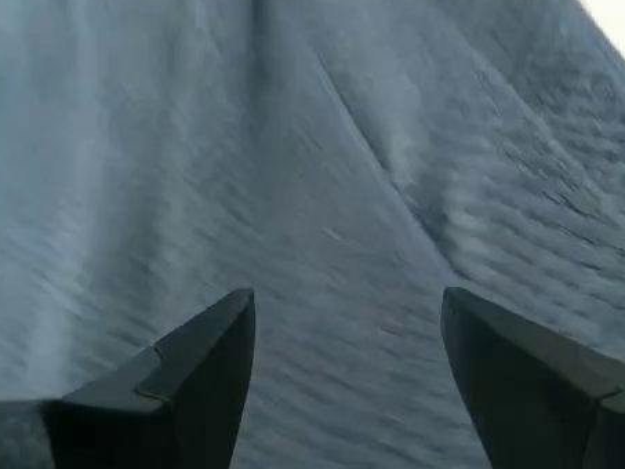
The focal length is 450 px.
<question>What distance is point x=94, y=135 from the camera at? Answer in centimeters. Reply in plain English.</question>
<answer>Seen from the camera, point x=94, y=135 lies at a depth of 24.7cm.</answer>
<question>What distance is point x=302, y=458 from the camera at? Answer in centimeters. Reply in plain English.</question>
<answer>Seen from the camera, point x=302, y=458 lies at a depth of 16.8cm.</answer>
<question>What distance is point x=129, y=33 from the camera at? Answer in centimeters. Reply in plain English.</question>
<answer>Seen from the camera, point x=129, y=33 lies at a depth of 25.1cm.</answer>
